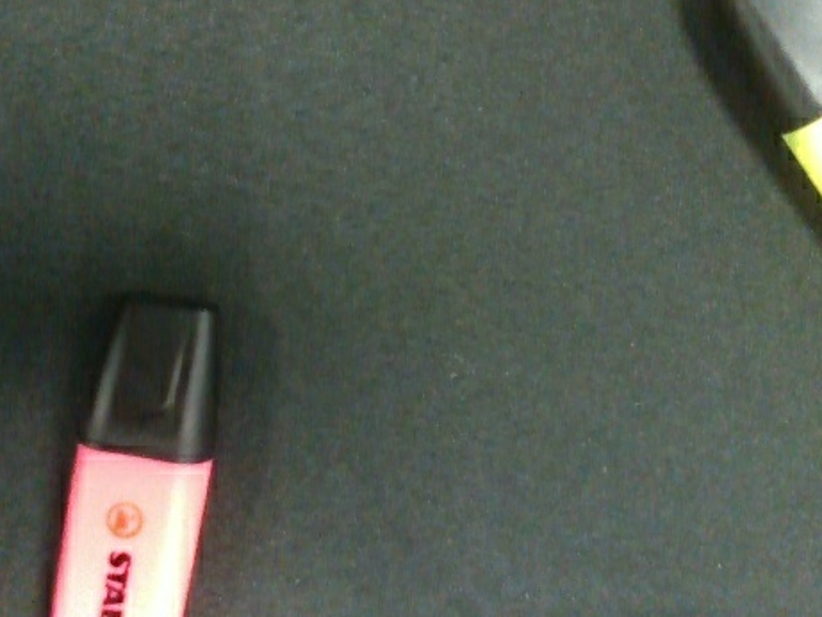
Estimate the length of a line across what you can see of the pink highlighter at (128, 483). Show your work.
Physical size ≈ 2.7 cm
Opposite edges: (70, 473), (207, 497)
Size in the image = √((207 - 70)² + (497 - 473)²) = 139 px
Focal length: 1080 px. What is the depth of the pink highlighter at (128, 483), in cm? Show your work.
Distance = focal length · physical size / size in the image = 1080 · 2.7 / 139 = 21.0 cm
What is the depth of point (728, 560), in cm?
22.8
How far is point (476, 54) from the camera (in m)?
0.227
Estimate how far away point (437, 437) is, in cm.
22.8
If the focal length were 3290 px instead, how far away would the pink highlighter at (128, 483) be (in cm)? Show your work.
Distance = focal length · physical size / size in the image = 3290 · 2.7 / 139 = 63.9 cm
